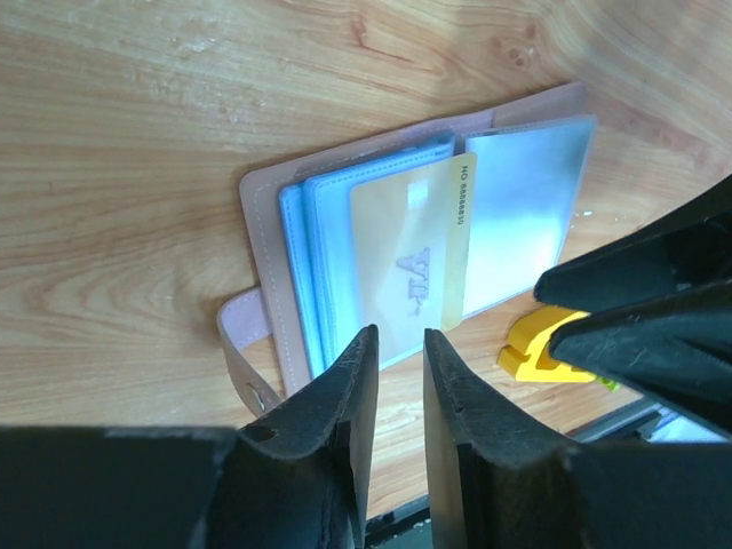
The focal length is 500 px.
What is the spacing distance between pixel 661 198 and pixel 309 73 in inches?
11.04

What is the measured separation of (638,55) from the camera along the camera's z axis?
230mm

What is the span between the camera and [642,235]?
0.172m

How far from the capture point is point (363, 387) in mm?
100

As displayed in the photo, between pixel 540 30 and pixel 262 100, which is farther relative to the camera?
pixel 540 30

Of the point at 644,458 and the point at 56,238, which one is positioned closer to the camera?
the point at 644,458

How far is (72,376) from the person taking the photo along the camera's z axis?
151mm

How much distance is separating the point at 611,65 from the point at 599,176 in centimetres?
6.2

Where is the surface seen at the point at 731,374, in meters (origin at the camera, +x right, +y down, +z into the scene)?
(0.119, 0.033, 0.150)

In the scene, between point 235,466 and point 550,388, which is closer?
point 235,466

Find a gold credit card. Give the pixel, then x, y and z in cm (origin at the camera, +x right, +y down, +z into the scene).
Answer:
(411,259), at (1.8, -0.6, 18.9)

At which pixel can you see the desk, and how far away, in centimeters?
(81, 137), 12.3 centimeters

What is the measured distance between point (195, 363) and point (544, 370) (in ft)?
0.730

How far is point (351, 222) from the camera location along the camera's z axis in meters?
0.167

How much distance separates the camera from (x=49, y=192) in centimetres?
12.5

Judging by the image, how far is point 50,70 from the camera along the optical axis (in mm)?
114

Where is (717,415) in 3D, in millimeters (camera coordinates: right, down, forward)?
(121, 49, 159)

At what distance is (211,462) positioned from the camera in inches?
1.31

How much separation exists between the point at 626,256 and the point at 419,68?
3.94 inches
